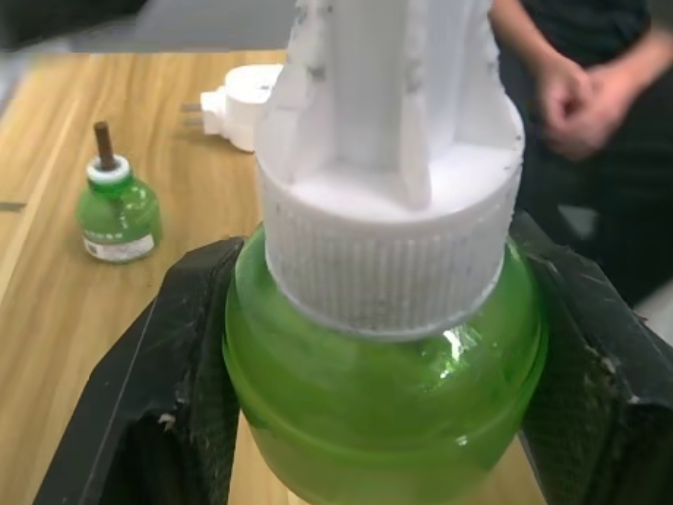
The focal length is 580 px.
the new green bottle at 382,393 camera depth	6.3 cm
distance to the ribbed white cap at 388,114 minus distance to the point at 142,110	-38.4 cm
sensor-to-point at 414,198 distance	5.4 cm
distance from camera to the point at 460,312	6.2 cm
